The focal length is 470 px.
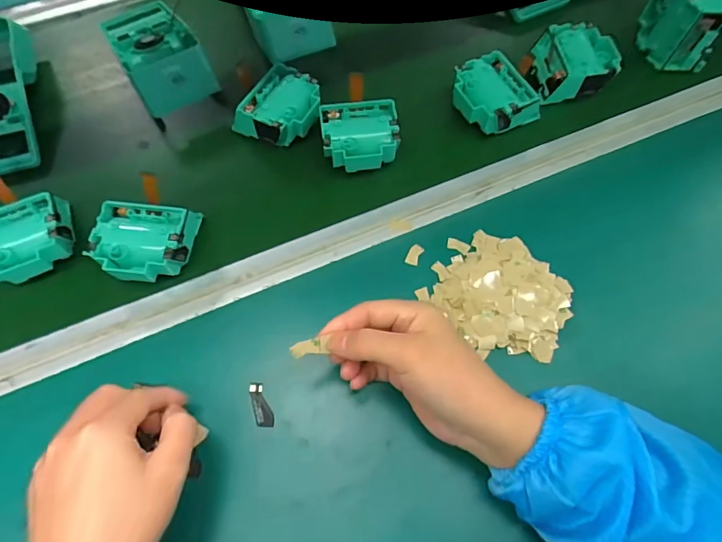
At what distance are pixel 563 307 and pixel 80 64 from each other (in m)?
0.592

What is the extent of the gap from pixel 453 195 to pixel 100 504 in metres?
0.363

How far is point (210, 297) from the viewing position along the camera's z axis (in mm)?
411

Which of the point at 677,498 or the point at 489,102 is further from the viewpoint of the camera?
the point at 489,102

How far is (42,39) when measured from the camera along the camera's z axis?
22.01 inches

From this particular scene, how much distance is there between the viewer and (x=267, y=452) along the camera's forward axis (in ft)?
1.181

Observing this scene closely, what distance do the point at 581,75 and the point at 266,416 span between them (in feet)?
1.459

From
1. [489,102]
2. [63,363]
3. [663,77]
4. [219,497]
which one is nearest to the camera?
[219,497]

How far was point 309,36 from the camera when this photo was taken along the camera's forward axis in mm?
501

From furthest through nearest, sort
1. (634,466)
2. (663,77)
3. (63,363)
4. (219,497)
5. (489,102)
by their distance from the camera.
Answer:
(663,77)
(489,102)
(63,363)
(219,497)
(634,466)

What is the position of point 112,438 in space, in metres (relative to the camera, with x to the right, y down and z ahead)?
(-0.144, 0.097, 0.270)

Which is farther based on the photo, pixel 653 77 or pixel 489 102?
pixel 653 77

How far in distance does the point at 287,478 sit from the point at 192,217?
0.789 feet

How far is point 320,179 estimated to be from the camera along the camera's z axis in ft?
1.548

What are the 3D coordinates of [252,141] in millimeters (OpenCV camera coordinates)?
(-113, -135, 487)

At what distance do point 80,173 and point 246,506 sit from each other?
36.3cm

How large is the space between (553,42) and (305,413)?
1.474ft

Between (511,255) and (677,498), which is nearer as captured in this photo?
(677,498)

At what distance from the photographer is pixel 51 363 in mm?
385

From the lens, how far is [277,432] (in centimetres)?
36.4

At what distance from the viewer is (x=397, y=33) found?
57.4 cm

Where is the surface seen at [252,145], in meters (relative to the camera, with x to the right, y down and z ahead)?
(-0.113, -0.131, 0.487)

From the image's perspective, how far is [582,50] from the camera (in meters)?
0.485
